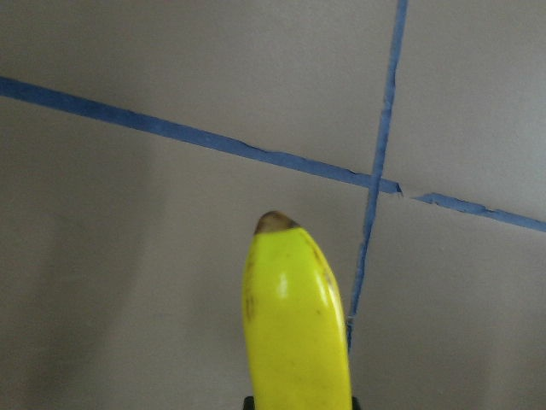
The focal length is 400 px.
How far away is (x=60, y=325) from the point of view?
0.749 ft

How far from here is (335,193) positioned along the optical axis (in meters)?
0.30

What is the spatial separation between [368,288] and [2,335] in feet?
0.80

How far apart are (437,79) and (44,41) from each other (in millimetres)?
285

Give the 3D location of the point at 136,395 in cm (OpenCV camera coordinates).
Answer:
(-8.6, 11.8, 24.8)

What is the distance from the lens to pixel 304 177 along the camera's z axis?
0.28 m

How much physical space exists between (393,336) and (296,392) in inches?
8.54

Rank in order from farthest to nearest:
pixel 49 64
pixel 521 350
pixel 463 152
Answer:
1. pixel 521 350
2. pixel 463 152
3. pixel 49 64

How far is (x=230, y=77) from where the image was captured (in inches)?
10.22

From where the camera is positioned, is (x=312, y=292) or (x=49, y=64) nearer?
(x=312, y=292)

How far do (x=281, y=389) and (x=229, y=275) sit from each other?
0.446 ft

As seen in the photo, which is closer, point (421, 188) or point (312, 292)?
point (312, 292)

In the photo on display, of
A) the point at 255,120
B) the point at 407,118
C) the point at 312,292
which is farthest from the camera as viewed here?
the point at 407,118

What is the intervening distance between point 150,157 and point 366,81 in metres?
0.17

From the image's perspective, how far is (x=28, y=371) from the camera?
223mm

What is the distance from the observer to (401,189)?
1.053 feet

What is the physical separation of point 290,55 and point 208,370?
0.22 metres

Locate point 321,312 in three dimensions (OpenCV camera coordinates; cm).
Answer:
(1.7, 3.6, 13.8)

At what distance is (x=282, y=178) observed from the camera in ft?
0.91

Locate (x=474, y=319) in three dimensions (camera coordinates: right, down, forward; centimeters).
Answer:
(18.5, 10.3, 36.4)

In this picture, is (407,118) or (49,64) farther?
(407,118)

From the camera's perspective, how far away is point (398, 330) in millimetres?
329

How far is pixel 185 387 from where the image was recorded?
0.26m
